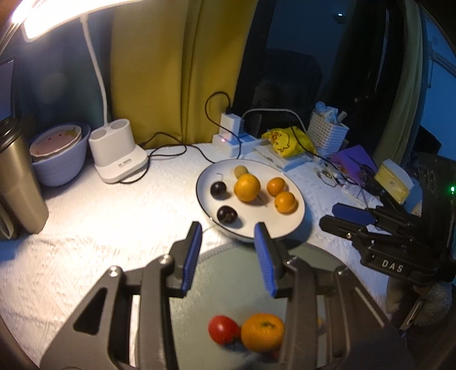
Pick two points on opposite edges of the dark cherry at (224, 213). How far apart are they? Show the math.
Actual size ≈ 2.7 cm
Edges: (219, 208), (233, 222)
Apparent size = sqrt((233 - 219)^2 + (222 - 208)^2) = 20 px
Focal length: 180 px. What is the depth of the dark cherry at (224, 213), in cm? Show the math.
Depth = focal length * actual size / apparent size = 180 * 2.7 / 20 = 24.3 cm
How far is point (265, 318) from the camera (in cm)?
12.3
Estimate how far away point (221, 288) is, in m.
0.172
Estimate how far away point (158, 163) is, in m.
0.332
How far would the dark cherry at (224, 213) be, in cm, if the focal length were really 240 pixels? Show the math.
Depth = focal length * actual size / apparent size = 240 * 2.7 / 20 = 32.4 cm
